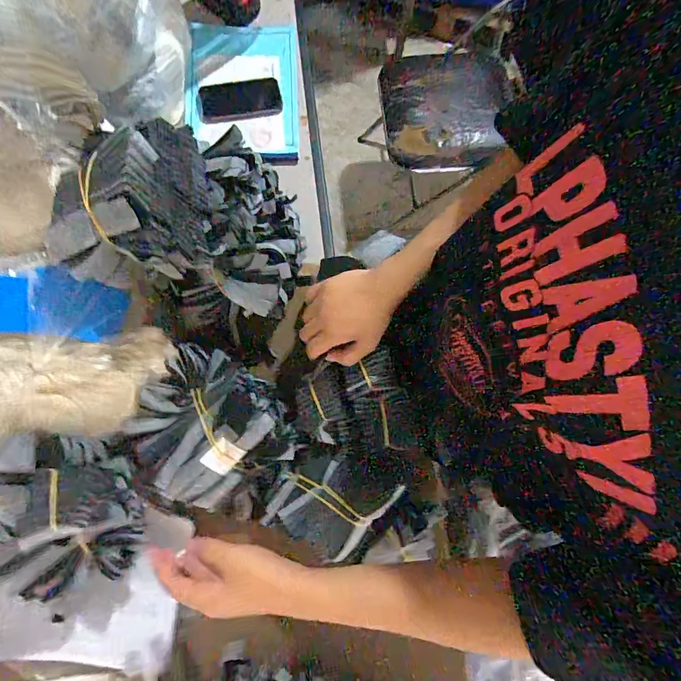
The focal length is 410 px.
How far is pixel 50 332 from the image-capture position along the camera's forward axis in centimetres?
49.4

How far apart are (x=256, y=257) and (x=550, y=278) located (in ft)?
1.232

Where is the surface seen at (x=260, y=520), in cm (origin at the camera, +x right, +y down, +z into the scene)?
(-10.6, 23.9, 54.6)

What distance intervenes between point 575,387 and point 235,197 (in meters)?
0.492

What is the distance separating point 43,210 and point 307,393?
425 mm

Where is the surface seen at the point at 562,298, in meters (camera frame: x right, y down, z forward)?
(0.147, -0.028, 0.274)

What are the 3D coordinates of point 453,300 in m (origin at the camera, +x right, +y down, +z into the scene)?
(0.111, -0.039, 0.406)

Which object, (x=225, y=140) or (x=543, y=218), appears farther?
(x=225, y=140)

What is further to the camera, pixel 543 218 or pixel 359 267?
pixel 359 267

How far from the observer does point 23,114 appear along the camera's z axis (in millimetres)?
482

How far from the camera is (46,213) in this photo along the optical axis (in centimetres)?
54.9

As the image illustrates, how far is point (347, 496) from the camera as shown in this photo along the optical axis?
544mm

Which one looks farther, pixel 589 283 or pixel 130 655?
pixel 130 655

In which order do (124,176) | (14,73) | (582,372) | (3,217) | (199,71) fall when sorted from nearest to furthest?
(582,372) → (124,176) → (14,73) → (3,217) → (199,71)

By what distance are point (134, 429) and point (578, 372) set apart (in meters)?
0.532

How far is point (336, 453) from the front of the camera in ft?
1.838

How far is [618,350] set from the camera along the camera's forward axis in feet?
0.767

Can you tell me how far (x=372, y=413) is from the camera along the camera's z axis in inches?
21.71

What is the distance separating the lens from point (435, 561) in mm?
412

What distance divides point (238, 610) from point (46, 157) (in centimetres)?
56.9

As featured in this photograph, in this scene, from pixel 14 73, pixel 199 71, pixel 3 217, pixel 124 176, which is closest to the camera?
pixel 124 176

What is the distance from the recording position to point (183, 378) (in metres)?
0.572

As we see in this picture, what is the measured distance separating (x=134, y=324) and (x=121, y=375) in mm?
69
